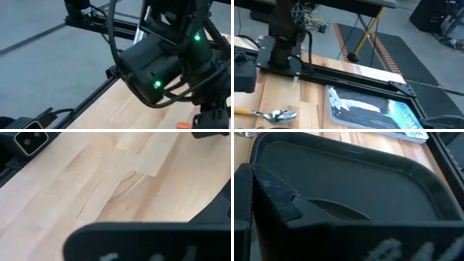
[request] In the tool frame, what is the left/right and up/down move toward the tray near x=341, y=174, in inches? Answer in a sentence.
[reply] Depth aside, aligning with the tray near x=341, y=174 needs a move of 7.9 in right and 7.0 in down.
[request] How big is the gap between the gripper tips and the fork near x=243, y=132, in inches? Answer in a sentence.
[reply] The gap from the gripper tips to the fork near x=243, y=132 is around 15.1 in.
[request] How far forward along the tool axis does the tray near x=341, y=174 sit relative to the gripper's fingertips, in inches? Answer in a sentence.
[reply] Only counting the approach direction, the tray near x=341, y=174 is forward of the fingertip plane by 11.6 in.
